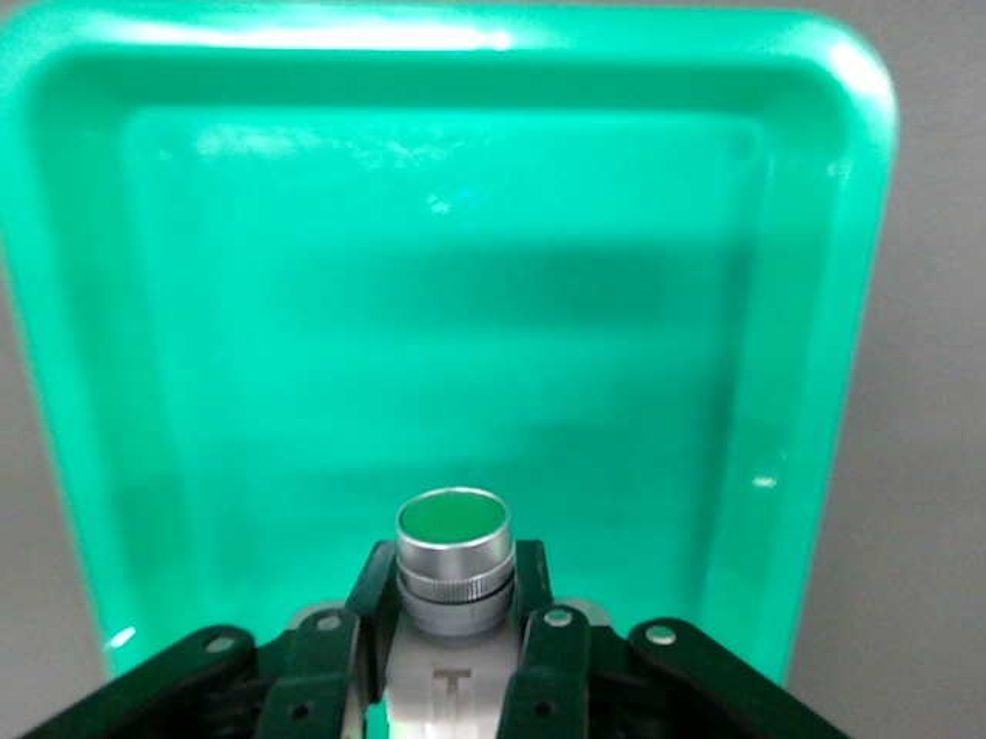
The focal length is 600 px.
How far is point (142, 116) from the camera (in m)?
0.188
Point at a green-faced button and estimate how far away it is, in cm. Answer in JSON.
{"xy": [452, 536], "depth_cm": 13.3}
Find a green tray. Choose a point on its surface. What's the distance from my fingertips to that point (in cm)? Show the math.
Where the fingertips would meet: at (460, 601), depth ≈ 16.4 cm
Green tray: at (248, 308), depth ≈ 21.3 cm
Ahead = object depth − fingertip depth = 21.3 − 16.4 = 4.9 cm
Right of the fingertips ≈ -7.9 cm
Down from the fingertips ≈ -8.6 cm
Straight-line distance = √(ahead² + right² + down²) = √(4.9² + (-7.9)² + (-8.6)²) = 12.7 cm
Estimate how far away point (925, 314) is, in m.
0.221
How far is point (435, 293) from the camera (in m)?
0.213
